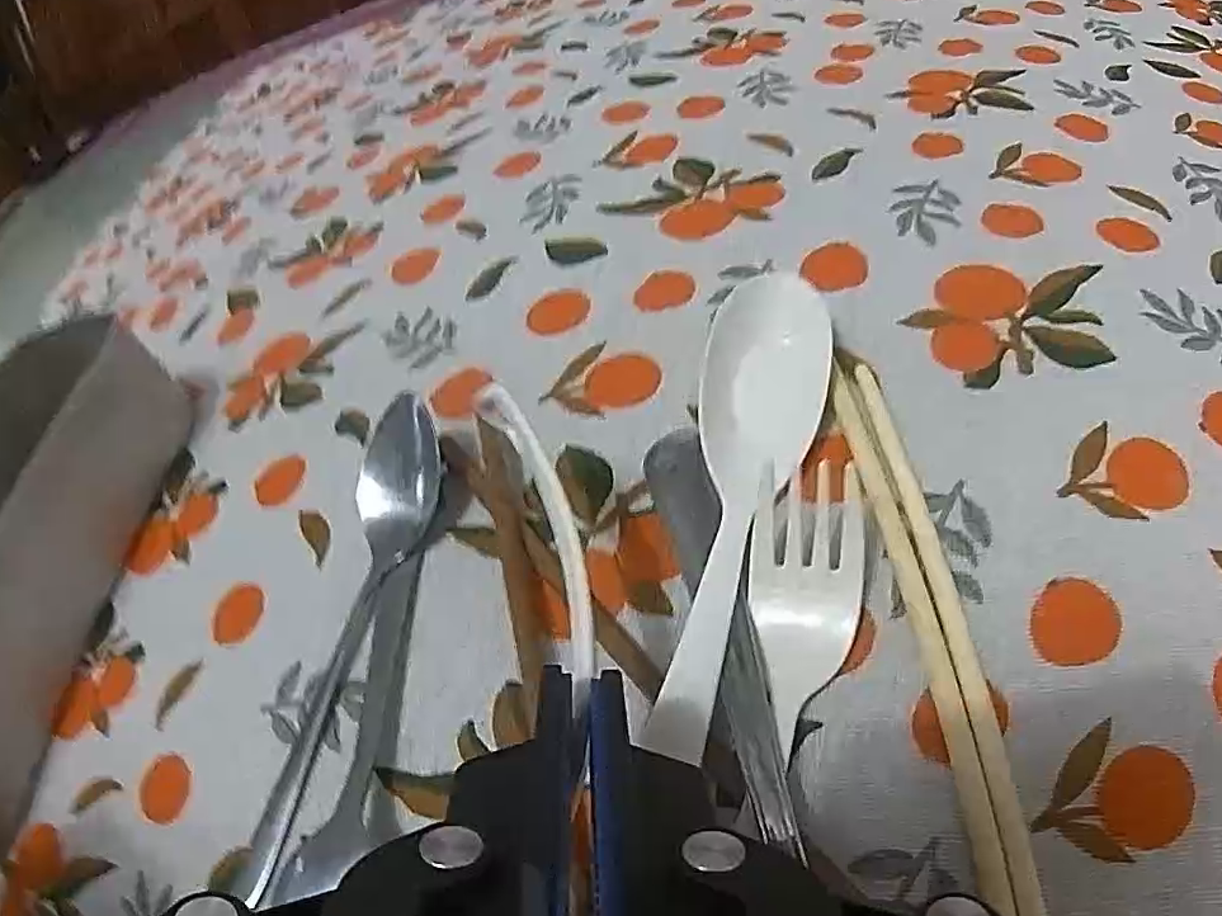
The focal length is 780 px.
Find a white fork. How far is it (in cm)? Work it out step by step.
Position in the image: (806, 588)
Edge pixels: (748, 606), (861, 613)
Apparent span = sqrt((861 - 748)^2 + (613 - 606)^2) = 113 px
Actual span: about 2.4 cm
Depth = focal length * actual span / apparent span = 780 * 2.4 / 113 = 16.6 cm
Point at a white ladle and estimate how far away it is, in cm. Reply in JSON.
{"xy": [763, 382], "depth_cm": 19.6}
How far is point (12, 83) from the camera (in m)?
1.313
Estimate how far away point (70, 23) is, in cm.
134.3
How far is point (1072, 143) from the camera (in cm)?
21.9
